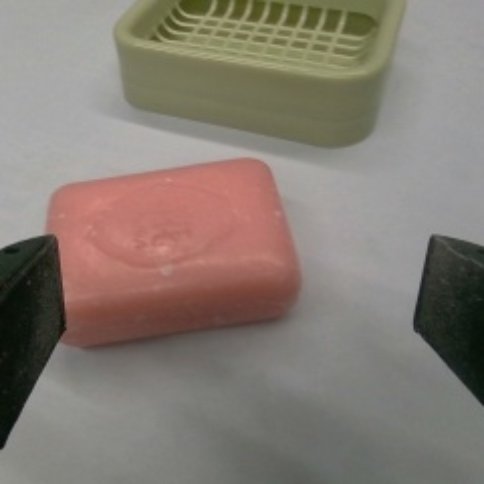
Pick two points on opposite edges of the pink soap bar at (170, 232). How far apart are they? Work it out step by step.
True span ≈ 5.3 cm
Opposite edges: (161, 169), (185, 329)
Span in pixels = √((185 − 161)² + (329 − 169)²) = 162 px
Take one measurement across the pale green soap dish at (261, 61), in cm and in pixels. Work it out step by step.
True span ≈ 11.2 cm
Opposite edges: (122, 73), (384, 73)
Span in pixels = 384 − 122 = 262 px
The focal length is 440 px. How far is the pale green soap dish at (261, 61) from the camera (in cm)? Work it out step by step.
Distance = focal length × true span ÷ span in pixels = 440 × 11.2 ÷ 262 = 18.8 cm
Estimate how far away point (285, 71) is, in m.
0.170
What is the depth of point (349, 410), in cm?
12.4
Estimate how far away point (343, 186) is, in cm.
17.4
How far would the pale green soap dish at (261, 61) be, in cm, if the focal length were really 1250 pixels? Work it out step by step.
Distance = focal length × true span ÷ span in pixels = 1250 × 11.2 ÷ 262 = 53.4 cm
